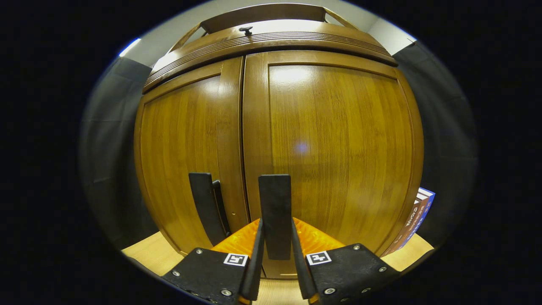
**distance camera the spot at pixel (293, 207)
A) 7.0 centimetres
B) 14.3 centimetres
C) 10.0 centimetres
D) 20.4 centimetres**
B)

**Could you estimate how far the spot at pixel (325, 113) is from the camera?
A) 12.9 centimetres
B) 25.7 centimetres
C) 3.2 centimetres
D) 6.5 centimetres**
A)

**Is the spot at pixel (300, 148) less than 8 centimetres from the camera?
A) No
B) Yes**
A)

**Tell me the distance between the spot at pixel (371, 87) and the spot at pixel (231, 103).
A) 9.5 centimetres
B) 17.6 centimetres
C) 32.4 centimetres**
B)

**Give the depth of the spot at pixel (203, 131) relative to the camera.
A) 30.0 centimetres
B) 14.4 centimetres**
B)

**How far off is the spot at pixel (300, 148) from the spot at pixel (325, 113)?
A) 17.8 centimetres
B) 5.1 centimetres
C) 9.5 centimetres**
B)

